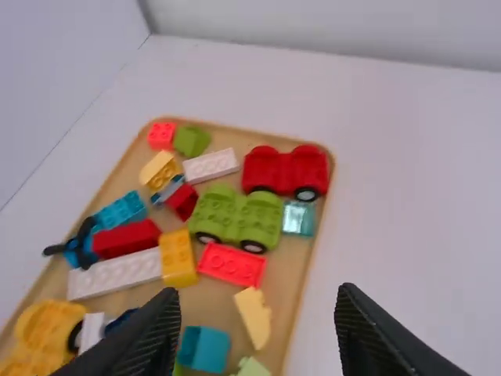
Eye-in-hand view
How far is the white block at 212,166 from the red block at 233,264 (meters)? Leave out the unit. 0.126
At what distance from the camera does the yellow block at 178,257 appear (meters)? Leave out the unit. 0.303
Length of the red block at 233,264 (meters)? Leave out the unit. 0.065
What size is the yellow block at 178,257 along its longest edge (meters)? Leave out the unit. 0.056
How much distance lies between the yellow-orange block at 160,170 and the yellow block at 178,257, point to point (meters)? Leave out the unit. 0.110
